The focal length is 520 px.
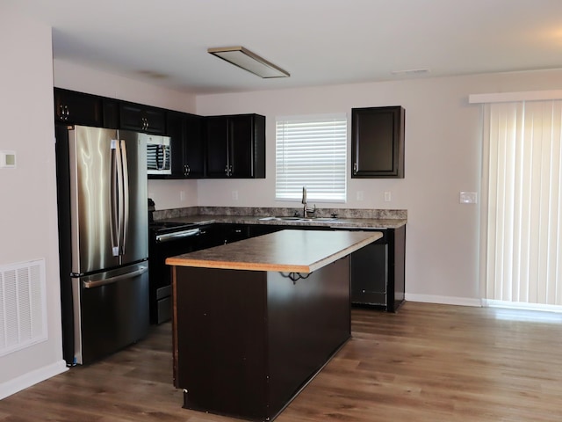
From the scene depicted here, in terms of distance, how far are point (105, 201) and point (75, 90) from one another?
1.47 meters

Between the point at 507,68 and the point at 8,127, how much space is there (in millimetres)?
4407

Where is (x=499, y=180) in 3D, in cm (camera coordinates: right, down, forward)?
(224, -31, 537)

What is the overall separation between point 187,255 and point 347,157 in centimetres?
333

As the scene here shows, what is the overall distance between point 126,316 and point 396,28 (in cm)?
302

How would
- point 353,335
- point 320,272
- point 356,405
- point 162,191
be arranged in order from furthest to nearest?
point 162,191
point 353,335
point 320,272
point 356,405

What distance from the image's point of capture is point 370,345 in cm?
429

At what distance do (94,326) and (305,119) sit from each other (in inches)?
135

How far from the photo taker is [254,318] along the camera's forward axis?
291 cm

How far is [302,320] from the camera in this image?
3.41 metres

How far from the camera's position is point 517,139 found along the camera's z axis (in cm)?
528

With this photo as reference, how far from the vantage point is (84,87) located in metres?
4.92

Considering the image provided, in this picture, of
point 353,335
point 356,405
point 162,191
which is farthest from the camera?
point 162,191

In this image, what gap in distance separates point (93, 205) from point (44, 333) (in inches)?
37.6

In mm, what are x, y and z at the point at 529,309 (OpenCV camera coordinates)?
(2530, 1007, 5332)

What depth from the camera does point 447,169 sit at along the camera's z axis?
5.61 metres

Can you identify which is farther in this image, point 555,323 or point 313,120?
point 313,120

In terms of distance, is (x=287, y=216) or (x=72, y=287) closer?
(x=72, y=287)

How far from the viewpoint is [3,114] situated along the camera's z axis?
335 centimetres

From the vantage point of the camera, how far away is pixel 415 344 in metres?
4.31

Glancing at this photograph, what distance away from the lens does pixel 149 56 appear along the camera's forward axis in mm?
4535

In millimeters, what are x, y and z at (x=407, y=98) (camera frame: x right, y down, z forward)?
(1386, -1223, 5711)

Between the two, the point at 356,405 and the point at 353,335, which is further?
the point at 353,335
